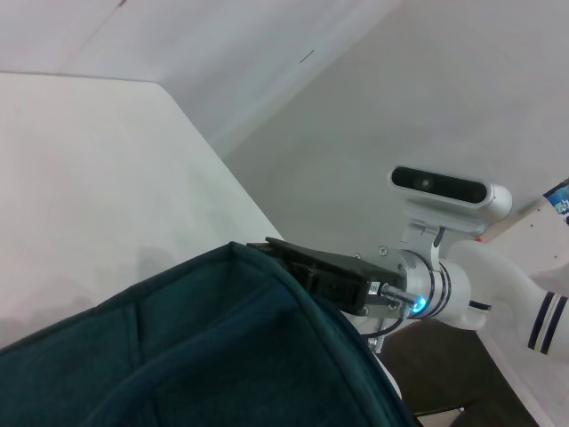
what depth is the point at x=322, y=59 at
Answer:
138.2 centimetres.
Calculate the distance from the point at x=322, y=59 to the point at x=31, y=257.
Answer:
111.0 centimetres.
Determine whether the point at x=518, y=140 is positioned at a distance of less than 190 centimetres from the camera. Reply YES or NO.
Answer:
YES.
